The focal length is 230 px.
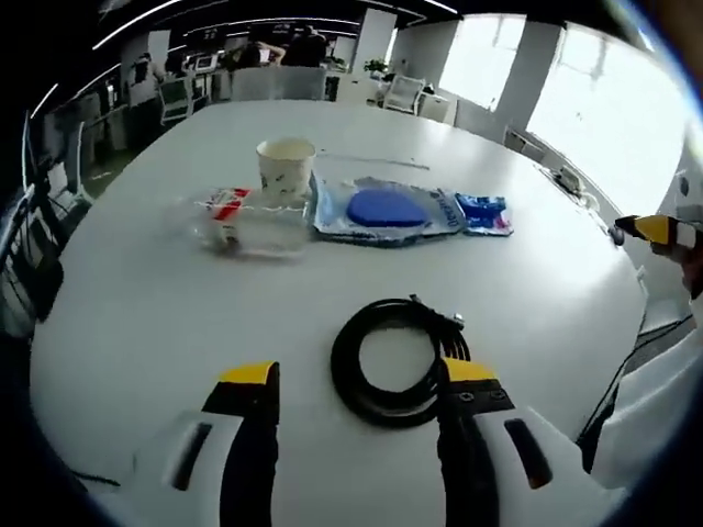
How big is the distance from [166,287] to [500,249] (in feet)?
1.452

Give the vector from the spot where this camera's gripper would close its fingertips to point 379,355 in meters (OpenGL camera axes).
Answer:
(0.020, -0.027, -0.056)

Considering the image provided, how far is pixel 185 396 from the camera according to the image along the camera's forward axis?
0.119m

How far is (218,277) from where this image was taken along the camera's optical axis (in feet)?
0.651

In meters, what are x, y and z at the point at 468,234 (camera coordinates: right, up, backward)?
(0.164, 0.040, -0.319)

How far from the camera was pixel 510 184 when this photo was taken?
55.1 cm

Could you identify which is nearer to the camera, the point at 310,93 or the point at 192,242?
the point at 192,242

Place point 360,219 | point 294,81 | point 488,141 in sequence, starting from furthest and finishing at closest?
point 488,141 > point 294,81 > point 360,219

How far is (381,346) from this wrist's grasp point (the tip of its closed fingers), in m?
0.069

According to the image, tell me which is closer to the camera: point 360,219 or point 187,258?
point 187,258

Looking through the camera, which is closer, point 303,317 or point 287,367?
point 287,367

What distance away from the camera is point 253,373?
3.51 inches

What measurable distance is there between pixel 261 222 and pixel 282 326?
9.7 cm

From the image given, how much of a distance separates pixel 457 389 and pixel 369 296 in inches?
5.69

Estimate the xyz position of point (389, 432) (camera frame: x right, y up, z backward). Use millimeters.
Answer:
(23, -127, -138)

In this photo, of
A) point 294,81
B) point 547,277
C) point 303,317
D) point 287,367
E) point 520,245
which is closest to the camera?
point 287,367

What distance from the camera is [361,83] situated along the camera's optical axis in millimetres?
2391

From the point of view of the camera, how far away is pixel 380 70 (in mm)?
2585

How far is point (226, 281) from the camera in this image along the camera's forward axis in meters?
0.198

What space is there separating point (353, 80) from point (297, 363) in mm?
3232

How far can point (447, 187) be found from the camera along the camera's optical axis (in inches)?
16.45

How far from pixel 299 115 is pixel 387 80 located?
113.40 inches

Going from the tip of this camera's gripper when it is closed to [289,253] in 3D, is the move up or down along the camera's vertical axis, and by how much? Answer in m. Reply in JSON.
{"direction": "up", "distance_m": 0.059}

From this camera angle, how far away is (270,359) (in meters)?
0.161

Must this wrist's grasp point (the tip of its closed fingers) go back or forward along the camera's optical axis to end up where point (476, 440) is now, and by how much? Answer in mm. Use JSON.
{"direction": "back", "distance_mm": 77}

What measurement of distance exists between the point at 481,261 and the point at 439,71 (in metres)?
4.691

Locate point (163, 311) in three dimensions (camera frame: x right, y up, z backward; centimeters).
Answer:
(-18.6, -4.7, -15.9)
